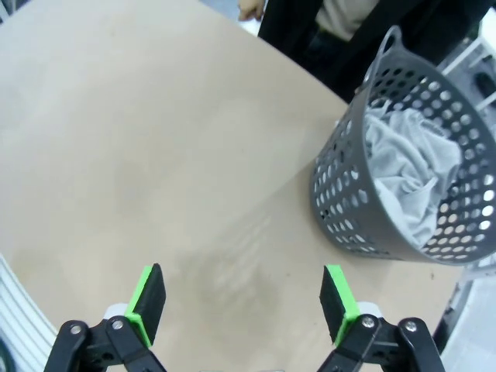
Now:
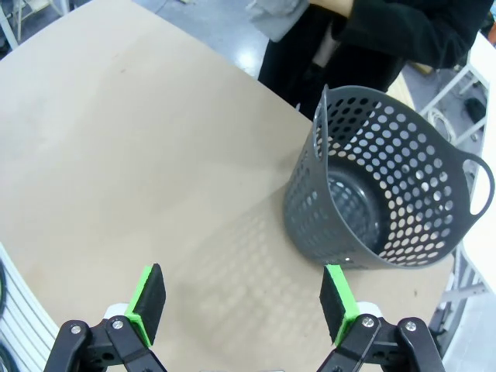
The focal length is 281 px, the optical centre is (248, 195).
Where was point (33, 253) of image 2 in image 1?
[23, 241]
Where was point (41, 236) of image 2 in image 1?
[30, 222]
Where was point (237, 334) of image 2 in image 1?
[248, 325]
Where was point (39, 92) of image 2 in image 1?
[27, 66]
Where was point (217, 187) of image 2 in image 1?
[223, 160]
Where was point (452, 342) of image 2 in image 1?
[458, 322]
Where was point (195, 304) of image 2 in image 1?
[201, 293]
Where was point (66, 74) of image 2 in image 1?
[55, 44]
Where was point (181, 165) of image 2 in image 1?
[182, 135]
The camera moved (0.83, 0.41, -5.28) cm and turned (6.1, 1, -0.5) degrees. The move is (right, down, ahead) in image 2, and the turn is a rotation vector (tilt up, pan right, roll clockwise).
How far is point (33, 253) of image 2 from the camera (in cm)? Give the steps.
Same point in image 1: (23, 241)
Lens distortion: too large to triangulate
Estimated depth ≈ 35.9 cm
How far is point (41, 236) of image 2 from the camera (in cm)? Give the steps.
Same point in image 1: (30, 222)
Lens distortion: too large to triangulate
Estimated depth ≈ 37.2 cm
